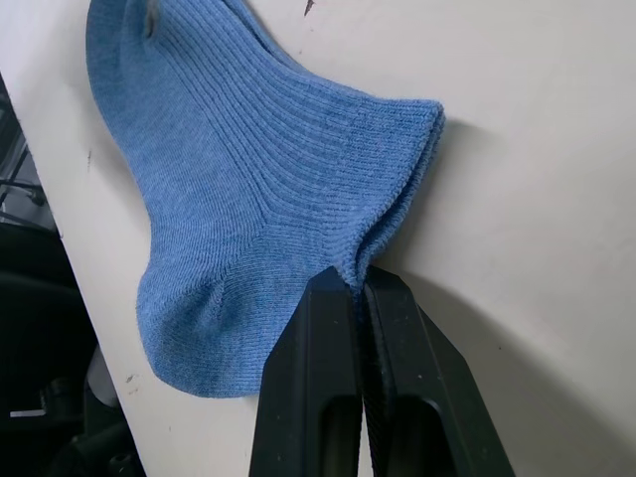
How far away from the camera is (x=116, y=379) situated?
18.0 centimetres

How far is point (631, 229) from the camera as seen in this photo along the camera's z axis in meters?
0.082

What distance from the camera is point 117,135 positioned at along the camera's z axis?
0.602 ft

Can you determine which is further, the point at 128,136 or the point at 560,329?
the point at 128,136

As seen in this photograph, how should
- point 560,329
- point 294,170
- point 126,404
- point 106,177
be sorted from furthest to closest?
point 106,177
point 126,404
point 294,170
point 560,329

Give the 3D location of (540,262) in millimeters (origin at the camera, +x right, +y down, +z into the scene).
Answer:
(52, 6, 90)

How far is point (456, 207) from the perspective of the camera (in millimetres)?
101

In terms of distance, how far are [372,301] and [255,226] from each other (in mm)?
54

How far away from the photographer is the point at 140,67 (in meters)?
0.181

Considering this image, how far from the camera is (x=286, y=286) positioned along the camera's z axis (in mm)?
107

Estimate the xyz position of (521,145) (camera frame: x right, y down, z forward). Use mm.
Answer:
(50, -23, 95)

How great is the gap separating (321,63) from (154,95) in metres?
0.080

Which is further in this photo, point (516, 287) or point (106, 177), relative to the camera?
point (106, 177)

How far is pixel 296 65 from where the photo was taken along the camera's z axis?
0.410ft

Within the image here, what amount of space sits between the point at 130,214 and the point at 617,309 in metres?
0.206

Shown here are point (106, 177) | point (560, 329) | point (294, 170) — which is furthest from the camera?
point (106, 177)

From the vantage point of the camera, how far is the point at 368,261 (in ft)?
0.287

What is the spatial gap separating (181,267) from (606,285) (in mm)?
114

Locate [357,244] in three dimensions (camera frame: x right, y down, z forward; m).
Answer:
(0.009, 0.002, 0.087)

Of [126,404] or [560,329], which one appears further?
[126,404]

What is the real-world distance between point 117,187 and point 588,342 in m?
0.226

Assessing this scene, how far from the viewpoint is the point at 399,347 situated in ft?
0.215
